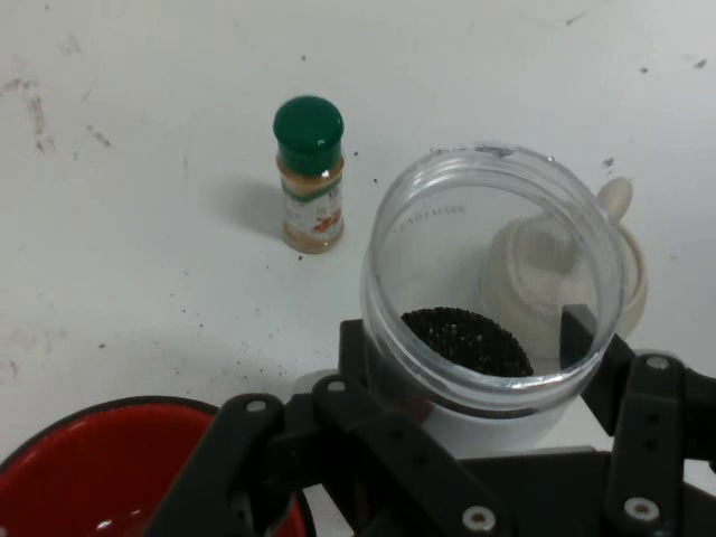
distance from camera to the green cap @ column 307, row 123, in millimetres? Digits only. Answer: 345
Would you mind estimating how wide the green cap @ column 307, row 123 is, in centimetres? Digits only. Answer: 3.3
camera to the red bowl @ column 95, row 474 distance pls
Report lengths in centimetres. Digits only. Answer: 31.9
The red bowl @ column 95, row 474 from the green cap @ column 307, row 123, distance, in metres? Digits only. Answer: 0.198
